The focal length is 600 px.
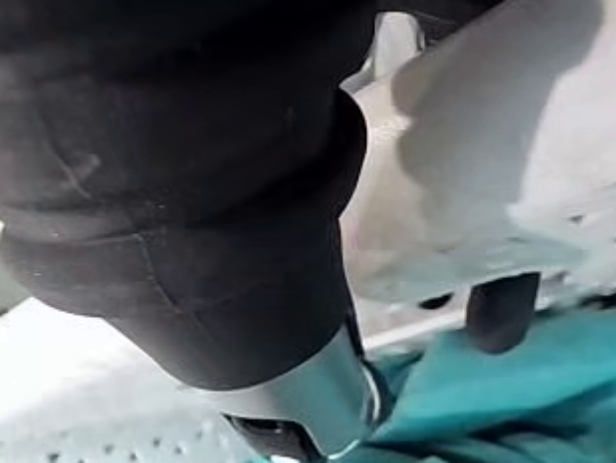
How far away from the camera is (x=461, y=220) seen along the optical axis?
92mm

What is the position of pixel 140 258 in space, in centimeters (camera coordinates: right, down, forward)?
(-1.6, 0.3, 5.9)

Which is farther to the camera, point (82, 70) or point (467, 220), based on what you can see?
point (467, 220)

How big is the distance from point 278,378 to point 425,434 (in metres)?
0.118

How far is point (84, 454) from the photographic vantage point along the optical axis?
0.187m

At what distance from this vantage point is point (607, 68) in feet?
0.243

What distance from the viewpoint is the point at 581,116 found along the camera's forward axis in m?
0.078

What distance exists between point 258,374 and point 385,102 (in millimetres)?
44

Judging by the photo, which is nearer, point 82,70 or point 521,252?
point 82,70

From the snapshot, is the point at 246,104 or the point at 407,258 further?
the point at 407,258

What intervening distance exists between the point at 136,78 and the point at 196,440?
182mm

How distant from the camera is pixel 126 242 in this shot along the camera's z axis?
59 millimetres

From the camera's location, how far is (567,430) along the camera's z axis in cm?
17.1

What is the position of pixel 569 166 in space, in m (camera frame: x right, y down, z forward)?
(0.036, -0.009, 0.081)

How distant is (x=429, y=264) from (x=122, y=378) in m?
0.094

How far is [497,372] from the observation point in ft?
0.524

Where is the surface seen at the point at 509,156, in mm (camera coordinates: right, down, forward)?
(28, -10, 84)

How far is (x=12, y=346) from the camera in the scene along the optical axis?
0.144 m

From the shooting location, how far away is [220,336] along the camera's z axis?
0.221 feet

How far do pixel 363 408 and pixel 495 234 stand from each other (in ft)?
0.112

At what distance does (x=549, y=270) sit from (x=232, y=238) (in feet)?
0.260
